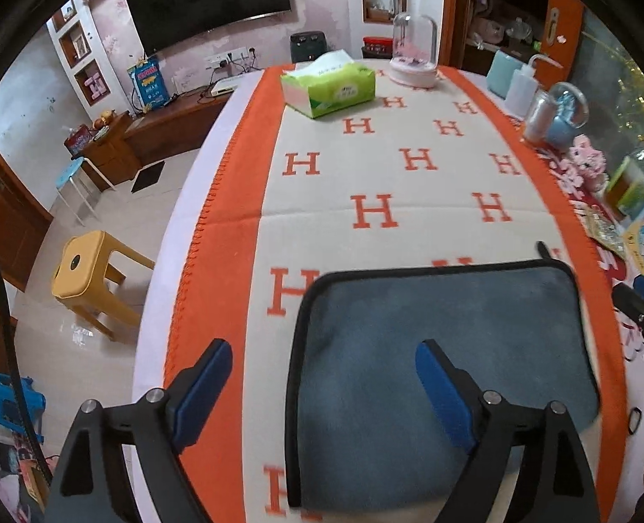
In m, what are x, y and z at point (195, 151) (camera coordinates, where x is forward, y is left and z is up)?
(1.642, 0.931, 0.825)

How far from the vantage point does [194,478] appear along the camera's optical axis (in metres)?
0.14

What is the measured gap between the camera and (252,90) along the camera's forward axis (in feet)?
1.53

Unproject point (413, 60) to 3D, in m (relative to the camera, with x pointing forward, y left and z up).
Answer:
(0.402, -0.191, 0.425)

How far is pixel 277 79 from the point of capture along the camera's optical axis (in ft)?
1.60

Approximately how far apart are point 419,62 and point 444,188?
364 mm

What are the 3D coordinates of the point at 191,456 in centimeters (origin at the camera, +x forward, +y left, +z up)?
(15.3, 11.1, -16.3)

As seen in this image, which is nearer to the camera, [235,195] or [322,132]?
[235,195]

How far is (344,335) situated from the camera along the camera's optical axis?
0.19m

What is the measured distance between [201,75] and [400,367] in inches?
85.60

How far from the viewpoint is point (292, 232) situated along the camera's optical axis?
256 mm

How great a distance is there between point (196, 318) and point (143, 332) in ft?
0.22

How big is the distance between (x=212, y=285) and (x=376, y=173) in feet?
0.72

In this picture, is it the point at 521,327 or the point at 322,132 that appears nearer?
the point at 521,327

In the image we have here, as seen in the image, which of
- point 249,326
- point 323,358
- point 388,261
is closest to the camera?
point 323,358

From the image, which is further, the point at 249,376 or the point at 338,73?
the point at 338,73

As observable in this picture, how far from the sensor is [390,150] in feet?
1.03

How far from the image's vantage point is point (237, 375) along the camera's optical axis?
0.19 meters

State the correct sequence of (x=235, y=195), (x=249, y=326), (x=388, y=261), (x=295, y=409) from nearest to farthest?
(x=295, y=409) < (x=249, y=326) < (x=388, y=261) < (x=235, y=195)

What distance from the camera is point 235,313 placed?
21.8 centimetres

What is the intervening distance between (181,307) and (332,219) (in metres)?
0.17

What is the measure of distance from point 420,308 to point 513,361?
97 mm

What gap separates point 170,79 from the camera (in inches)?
55.14
